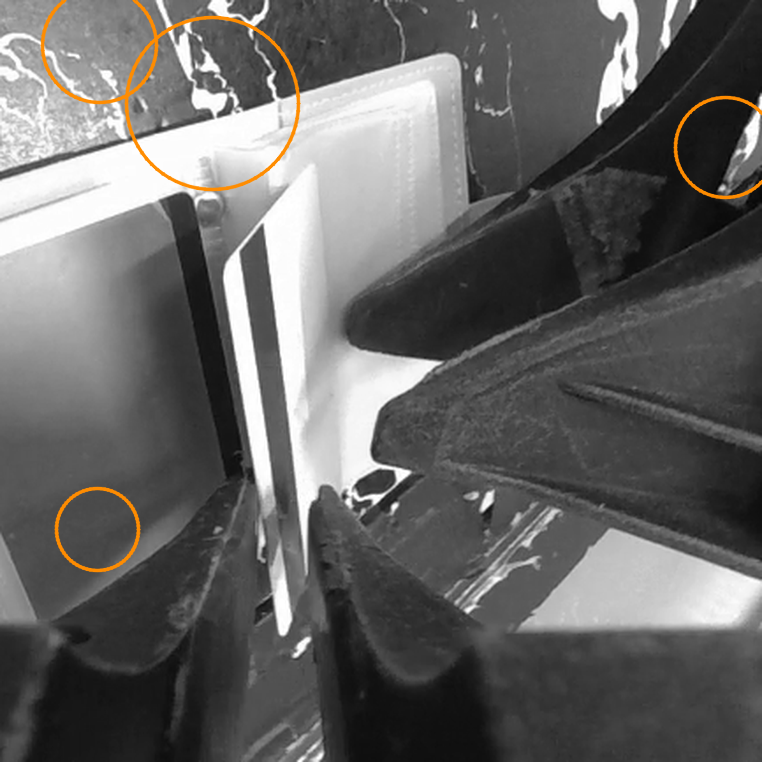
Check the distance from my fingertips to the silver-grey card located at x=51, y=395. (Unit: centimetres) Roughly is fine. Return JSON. {"result_cm": 5}
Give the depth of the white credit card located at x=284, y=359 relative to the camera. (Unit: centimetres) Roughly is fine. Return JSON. {"result_cm": 15}
